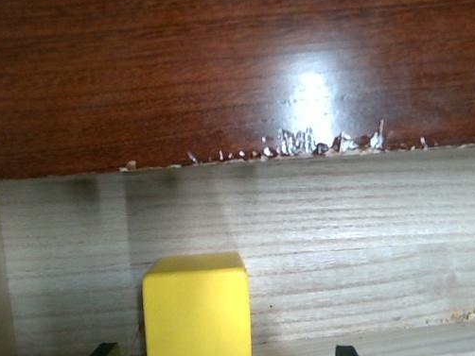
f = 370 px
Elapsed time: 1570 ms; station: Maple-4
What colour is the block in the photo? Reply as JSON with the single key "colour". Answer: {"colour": "yellow"}
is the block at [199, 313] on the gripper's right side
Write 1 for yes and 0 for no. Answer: 0
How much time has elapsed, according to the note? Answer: 1570 ms
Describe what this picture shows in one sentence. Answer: A yellow block sits on a pale wood-grain surface, next to a glossy dark reddish-brown wooden panel with a chipped edge.
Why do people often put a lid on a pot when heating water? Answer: A lid keeps the heat in, so the water boils faster.
